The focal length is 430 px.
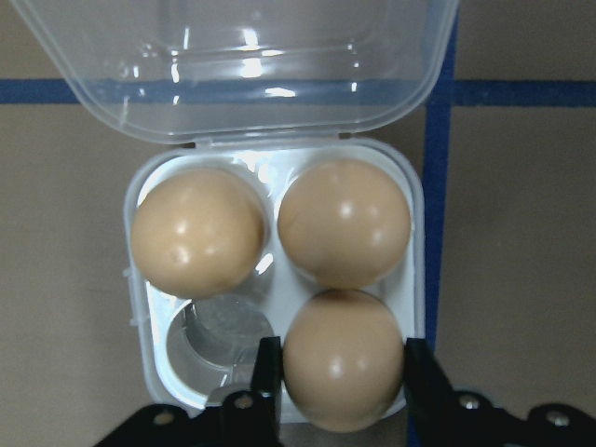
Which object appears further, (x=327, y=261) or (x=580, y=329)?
(x=580, y=329)

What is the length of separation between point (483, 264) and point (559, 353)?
54mm

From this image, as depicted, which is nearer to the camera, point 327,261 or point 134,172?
point 327,261

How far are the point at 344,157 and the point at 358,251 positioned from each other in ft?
0.112

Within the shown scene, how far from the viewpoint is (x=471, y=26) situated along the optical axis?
0.542 ft

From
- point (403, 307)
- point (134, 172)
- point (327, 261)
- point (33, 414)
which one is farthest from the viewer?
point (33, 414)

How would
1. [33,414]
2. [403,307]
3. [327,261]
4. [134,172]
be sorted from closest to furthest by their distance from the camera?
[327,261] < [403,307] < [134,172] < [33,414]

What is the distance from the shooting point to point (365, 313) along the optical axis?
0.141 meters

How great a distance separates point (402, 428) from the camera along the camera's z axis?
19.7 centimetres

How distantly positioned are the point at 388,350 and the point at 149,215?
83 mm

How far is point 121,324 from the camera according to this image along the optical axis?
0.628 feet

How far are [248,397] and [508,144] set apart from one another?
0.138 meters

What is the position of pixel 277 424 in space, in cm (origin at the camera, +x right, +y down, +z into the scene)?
(-0.7, 5.8, 12.4)

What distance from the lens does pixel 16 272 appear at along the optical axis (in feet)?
0.618

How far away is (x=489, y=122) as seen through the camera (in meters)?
0.172

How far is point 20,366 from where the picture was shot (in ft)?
0.644

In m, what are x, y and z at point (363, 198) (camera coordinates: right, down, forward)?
(0.018, -0.007, 0.124)

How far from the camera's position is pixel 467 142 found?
173mm

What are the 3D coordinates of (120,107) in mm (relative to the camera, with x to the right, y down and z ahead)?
(-73, -47, 174)

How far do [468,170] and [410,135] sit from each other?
0.028m

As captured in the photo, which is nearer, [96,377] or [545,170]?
[545,170]

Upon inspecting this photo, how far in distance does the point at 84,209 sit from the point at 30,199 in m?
0.023

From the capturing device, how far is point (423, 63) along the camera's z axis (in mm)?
168
